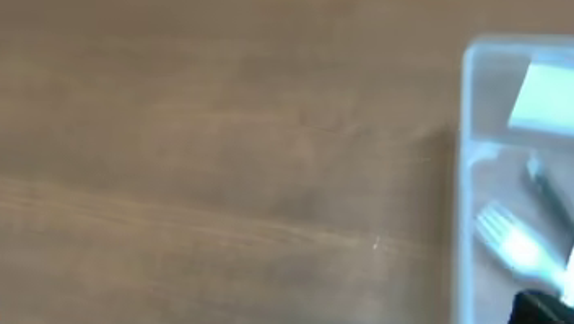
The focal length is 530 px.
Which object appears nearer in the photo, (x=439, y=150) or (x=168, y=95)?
(x=439, y=150)

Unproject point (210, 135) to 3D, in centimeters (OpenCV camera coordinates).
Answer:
(-7.1, -2.4, 48.4)

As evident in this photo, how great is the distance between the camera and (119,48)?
0.580 metres

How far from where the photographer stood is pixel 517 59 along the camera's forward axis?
15.68 inches

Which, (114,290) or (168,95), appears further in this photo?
(168,95)

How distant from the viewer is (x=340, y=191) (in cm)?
43.9

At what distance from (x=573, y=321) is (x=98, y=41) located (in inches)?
23.28

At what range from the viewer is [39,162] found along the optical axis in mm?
470

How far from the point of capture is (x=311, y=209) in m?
0.429

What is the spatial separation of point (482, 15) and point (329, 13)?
0.169 meters

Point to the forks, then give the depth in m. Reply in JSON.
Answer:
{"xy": [529, 251], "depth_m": 0.396}

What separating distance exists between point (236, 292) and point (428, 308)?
0.434 ft

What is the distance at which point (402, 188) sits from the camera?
44.0cm

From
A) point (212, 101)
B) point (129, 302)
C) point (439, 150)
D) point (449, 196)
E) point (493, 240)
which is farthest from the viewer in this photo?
point (212, 101)

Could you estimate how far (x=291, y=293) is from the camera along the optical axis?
38.2cm

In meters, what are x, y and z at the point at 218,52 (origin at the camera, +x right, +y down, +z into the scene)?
(-0.075, -0.119, 0.566)

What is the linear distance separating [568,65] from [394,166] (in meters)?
0.150

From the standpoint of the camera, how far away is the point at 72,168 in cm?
46.4
